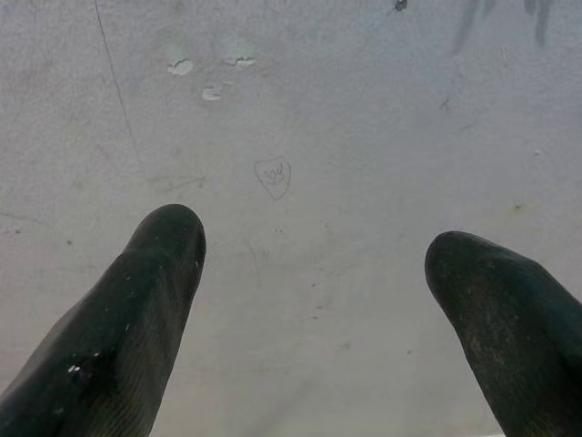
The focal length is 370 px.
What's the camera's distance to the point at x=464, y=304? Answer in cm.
8.5
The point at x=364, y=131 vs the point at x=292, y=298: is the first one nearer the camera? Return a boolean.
true
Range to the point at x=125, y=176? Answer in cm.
43.6
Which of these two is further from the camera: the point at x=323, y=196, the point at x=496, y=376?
point at x=323, y=196
